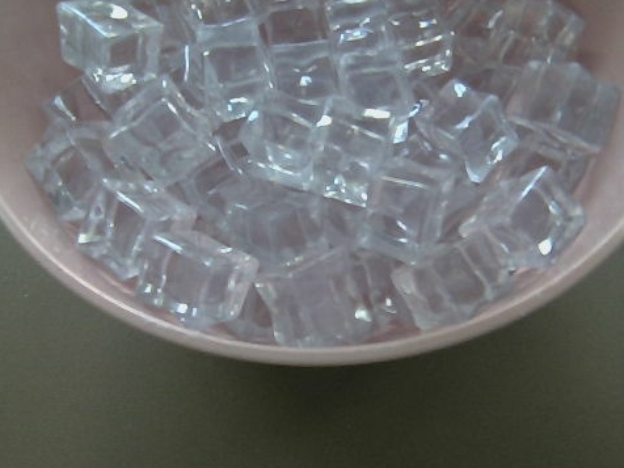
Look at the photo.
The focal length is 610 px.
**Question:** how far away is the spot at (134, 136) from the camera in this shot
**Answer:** 19.5 centimetres

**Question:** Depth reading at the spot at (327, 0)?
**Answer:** 22.3 centimetres

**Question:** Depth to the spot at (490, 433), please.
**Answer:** 21.4 centimetres

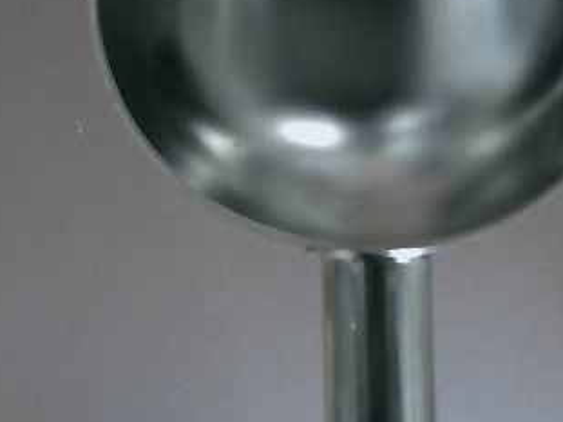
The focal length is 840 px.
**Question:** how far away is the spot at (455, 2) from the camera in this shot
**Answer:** 13.3 centimetres

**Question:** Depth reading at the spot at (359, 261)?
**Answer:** 11.6 centimetres

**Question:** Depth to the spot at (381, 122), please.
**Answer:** 13.1 centimetres

